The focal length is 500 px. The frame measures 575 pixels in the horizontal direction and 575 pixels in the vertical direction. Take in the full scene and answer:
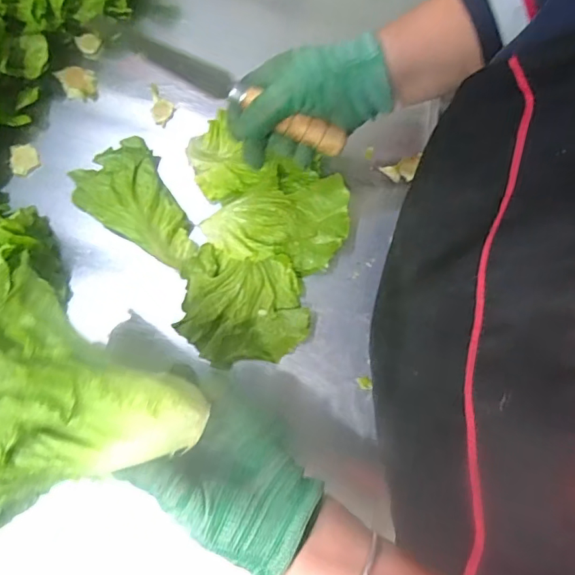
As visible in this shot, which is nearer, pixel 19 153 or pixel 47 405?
pixel 47 405

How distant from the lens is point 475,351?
0.23 meters

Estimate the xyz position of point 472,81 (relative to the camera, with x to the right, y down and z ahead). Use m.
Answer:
(0.102, -0.114, 0.271)

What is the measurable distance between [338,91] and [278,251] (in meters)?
0.14

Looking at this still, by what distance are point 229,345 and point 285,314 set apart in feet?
0.18

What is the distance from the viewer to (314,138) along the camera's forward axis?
38.1 cm

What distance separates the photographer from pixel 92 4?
44.7 cm

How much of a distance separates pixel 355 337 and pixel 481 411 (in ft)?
0.76

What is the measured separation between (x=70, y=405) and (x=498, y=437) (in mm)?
220

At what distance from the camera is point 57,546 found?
0.45m

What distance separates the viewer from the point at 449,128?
0.28m

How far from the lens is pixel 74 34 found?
476 millimetres

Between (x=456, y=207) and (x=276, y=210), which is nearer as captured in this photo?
(x=456, y=207)

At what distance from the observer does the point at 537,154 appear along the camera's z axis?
223 millimetres

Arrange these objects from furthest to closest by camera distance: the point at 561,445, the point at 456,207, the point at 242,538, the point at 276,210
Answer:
the point at 276,210
the point at 242,538
the point at 456,207
the point at 561,445

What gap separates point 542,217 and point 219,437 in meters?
0.24

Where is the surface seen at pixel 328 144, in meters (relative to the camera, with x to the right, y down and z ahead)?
(0.032, -0.111, 0.382)

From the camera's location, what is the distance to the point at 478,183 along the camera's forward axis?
0.25m

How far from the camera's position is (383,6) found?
0.63 meters

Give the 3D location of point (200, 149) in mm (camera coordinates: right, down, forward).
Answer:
(-81, -130, 464)

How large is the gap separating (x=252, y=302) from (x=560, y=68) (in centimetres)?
28.9

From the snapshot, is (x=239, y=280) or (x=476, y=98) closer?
(x=476, y=98)

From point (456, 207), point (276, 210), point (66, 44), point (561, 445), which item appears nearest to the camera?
point (561, 445)
